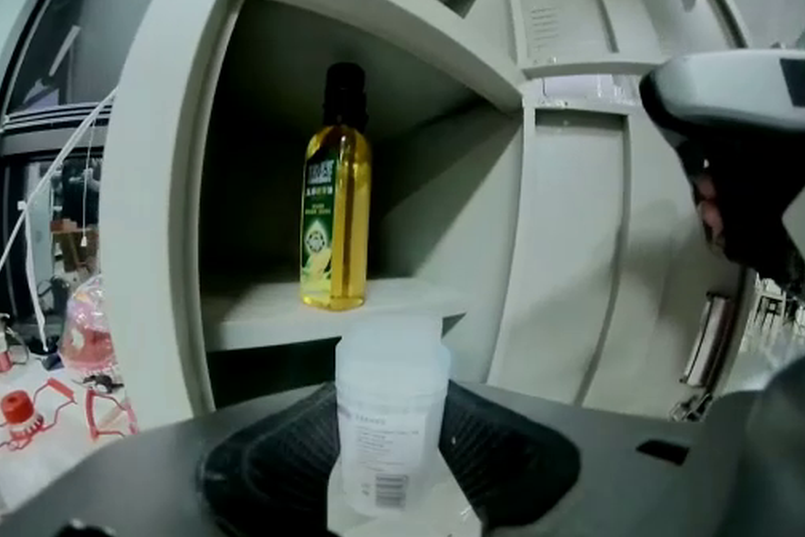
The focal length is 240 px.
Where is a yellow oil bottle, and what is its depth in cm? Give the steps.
Pixel: (334, 219)
Edge pixels: (302, 185), (371, 189)
Apparent size = √((371 − 302)² + (189 − 185)²) = 69 px
Actual size ≈ 5.6 cm
Depth = focal length × actual size ÷ apparent size = 240 × 5.6 ÷ 69 = 19.5 cm
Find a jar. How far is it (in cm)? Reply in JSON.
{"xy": [388, 411], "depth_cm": 7.6}
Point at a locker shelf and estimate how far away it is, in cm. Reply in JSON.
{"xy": [272, 322], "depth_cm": 15.7}
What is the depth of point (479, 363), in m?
0.246
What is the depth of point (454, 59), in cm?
14.7
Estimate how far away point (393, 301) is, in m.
0.225
